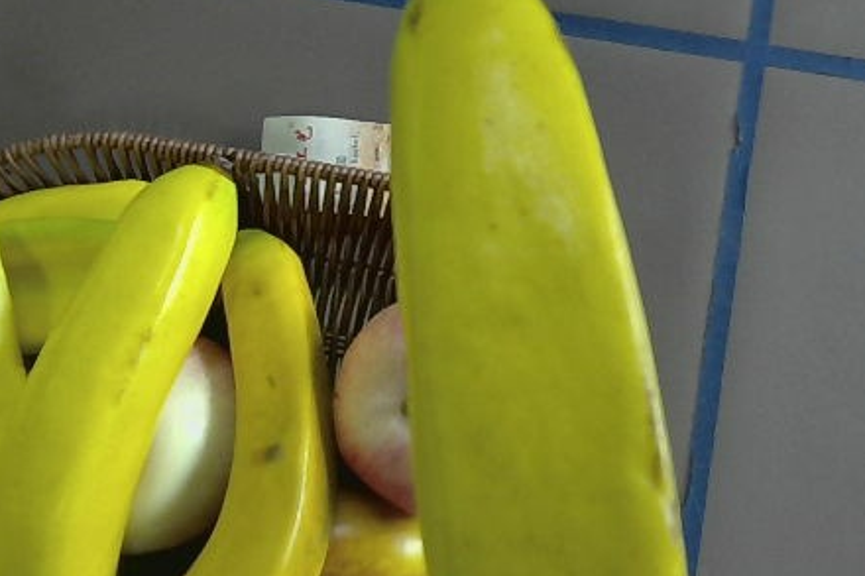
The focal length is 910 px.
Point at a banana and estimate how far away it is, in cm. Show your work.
Pixel: (545, 474)
Endpoints: (409, 361), (647, 333)
Apparent size = sqrt((647 - 409)^2 + (361 - 333)^2) = 240 px
Actual size ≈ 3.4 cm
Depth = focal length * actual size / apparent size = 910 * 3.4 / 240 = 12.9 cm
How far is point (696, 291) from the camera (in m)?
0.404
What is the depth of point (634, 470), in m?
0.122
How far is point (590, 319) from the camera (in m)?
0.125
